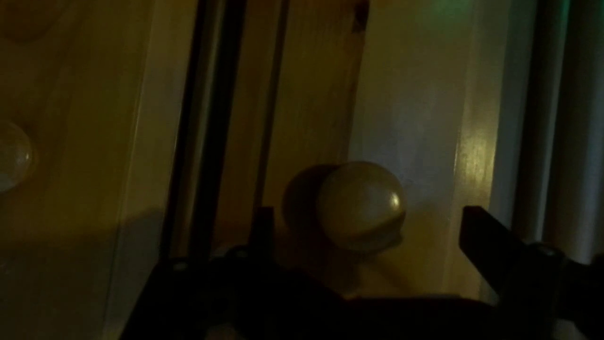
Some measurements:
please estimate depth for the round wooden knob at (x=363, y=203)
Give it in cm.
16.9 cm.

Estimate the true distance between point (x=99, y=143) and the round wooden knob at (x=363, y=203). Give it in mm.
166 mm.

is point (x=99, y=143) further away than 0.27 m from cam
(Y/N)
N.

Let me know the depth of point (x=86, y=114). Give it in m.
0.217 m.

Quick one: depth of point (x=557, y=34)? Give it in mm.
218 mm.

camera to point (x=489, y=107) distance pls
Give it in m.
0.198 m.

